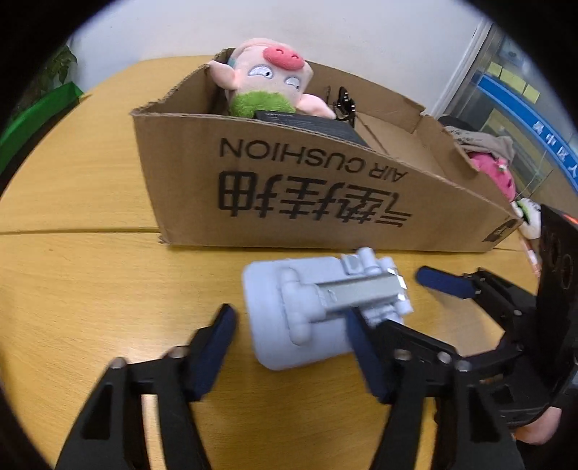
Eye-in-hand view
Query: If I drew a straight line from the pale blue folding stand near (307, 311) to the cardboard box near (325, 203), how long would it be (mm)? Digits only.
Result: 61
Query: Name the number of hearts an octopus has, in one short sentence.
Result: An octopus has three hearts.
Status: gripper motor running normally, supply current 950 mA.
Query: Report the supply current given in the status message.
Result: 950 mA
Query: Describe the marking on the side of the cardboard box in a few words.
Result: Upside-down black printed lettering
Query: For this image, is the pale blue folding stand near (307, 311) less than 80 mm away from the camera?
Result: No.
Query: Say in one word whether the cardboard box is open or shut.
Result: Open
Query: Which one's further back, the cardboard box near (325, 203) or point (114, 155)?
Result: point (114, 155)
Query: What's the distance from my viewpoint to point (247, 194) (mm)? Digits only.
Result: 109
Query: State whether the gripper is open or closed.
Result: The gripper is open
